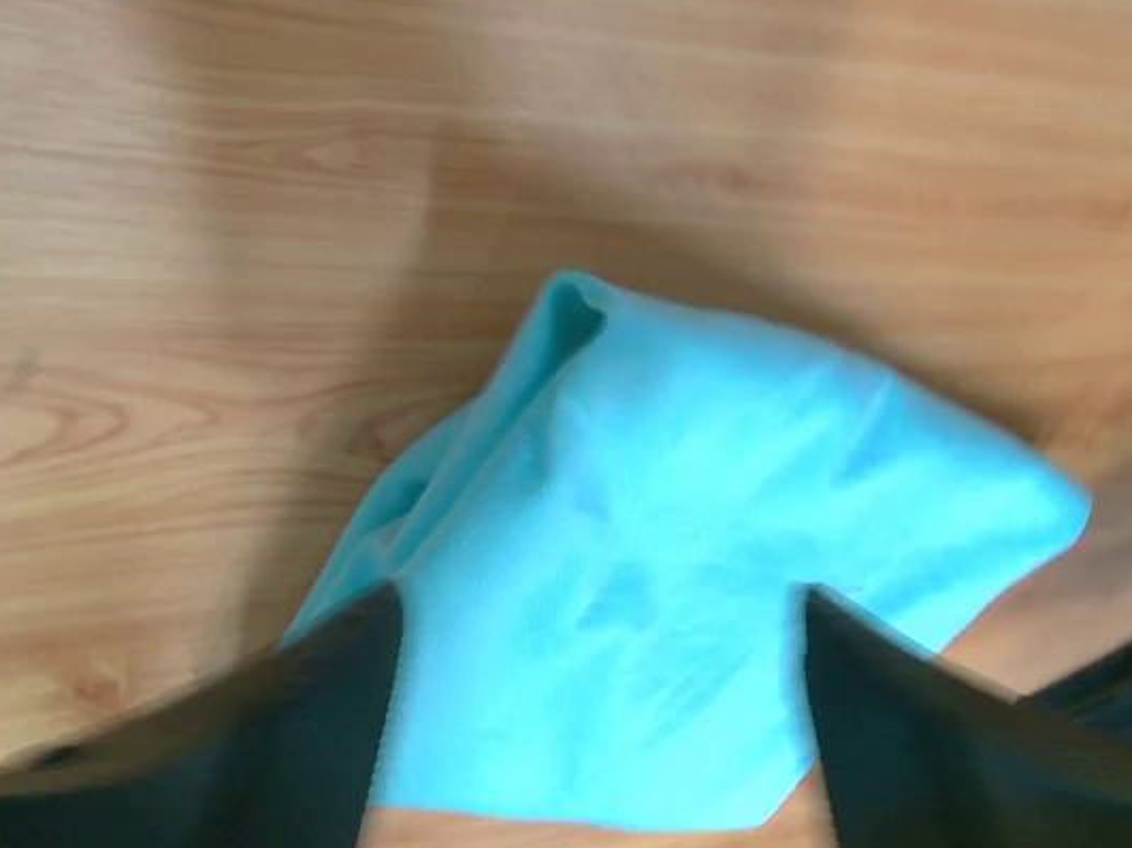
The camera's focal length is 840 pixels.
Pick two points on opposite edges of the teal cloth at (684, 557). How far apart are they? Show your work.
Real size ≈ 17.8 cm
Opposite edges: (467, 810), (858, 356)
Size in the image = √((858 − 467)² + (810 − 356)²) = 599 px
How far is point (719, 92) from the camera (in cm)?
17.6
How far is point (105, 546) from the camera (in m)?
0.20
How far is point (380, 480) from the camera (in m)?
0.21
